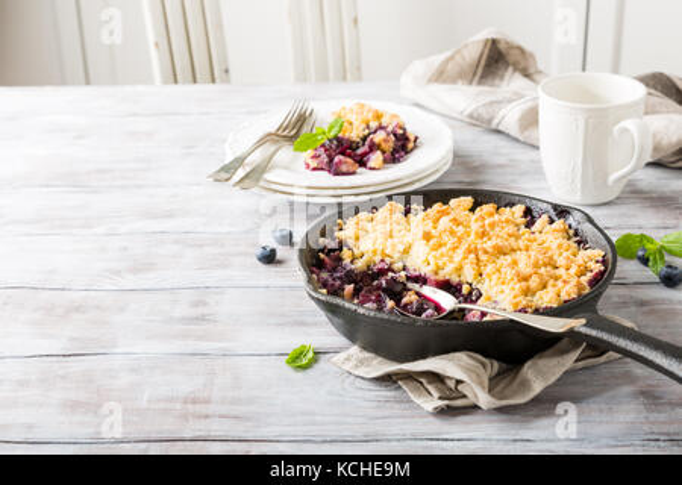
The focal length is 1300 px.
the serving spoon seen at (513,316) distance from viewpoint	91.5 cm
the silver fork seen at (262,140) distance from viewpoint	125.6 cm
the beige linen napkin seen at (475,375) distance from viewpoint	92.4 cm
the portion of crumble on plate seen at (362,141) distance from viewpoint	123.7 cm
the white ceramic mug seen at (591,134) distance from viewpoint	114.6 cm
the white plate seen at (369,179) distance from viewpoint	118.2 cm
